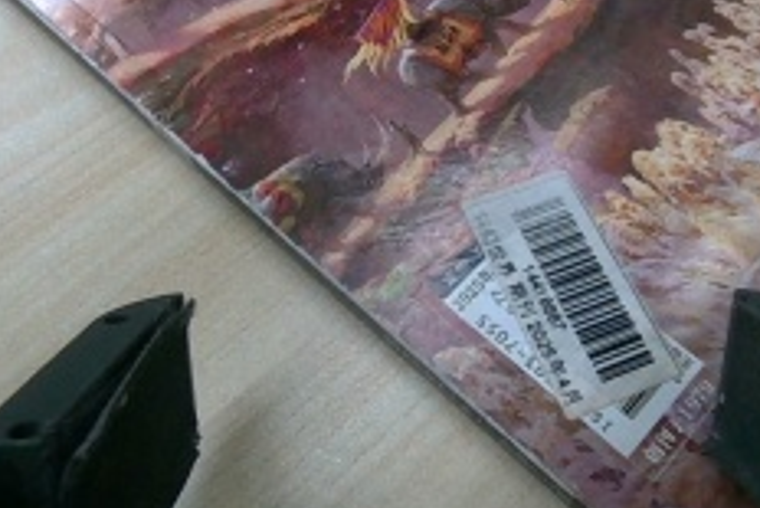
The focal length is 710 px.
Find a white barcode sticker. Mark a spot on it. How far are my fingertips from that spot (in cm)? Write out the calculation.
Where the fingertips would meet: at (460, 329), depth ≈ 11.4 cm
White barcode sticker: at (604, 358), depth ≈ 10.7 cm
Forward = object depth - fingertip depth = 10.7 - 11.4 = -0.7 cm
Right of the fingertips ≈ 2.1 cm
Down from the fingertips ≈ 0.4 cm
Total distance = sqrt(forward^2 + right^2 + down^2) = sqrt((-0.7)^2 + 2.1^2 + 0.4^2) = 2.2 cm
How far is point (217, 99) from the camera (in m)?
0.13
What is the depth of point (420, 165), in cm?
12.4
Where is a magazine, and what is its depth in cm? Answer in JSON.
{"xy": [581, 109], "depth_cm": 12.8}
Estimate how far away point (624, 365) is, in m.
0.11
